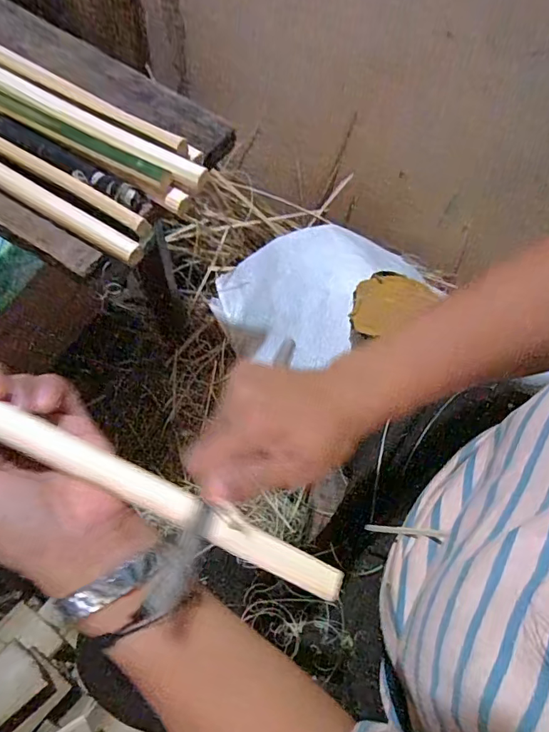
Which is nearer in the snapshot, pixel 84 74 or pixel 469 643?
pixel 469 643

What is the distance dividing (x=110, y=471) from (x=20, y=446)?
0.046m

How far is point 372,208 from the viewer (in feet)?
2.867

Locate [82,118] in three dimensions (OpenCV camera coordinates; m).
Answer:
(-0.163, -0.193, 0.461)

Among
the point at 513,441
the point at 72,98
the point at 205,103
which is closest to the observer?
the point at 513,441

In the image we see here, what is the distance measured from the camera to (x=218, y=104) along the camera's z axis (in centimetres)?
81.3

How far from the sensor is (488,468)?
0.953 feet

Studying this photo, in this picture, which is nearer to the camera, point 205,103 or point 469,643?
point 469,643

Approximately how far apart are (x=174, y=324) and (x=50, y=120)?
386 millimetres

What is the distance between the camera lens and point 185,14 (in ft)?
2.414

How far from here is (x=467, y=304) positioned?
1.179ft

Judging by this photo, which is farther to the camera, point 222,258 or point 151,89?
point 222,258

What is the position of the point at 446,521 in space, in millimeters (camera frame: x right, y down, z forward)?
(114, 106, 292)

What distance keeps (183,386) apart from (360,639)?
0.489m

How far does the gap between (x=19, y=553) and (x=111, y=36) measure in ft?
2.344

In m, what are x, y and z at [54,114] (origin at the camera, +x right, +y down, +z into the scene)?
(-0.187, -0.198, 0.464)

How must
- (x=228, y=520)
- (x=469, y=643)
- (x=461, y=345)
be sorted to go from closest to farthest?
1. (x=469, y=643)
2. (x=228, y=520)
3. (x=461, y=345)

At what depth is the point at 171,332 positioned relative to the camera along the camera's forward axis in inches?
32.20

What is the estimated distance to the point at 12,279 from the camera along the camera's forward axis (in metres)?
0.446

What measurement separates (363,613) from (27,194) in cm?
45.5

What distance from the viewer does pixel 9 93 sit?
1.563 ft

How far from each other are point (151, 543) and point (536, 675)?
190 millimetres

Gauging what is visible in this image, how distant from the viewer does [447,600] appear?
0.741 ft
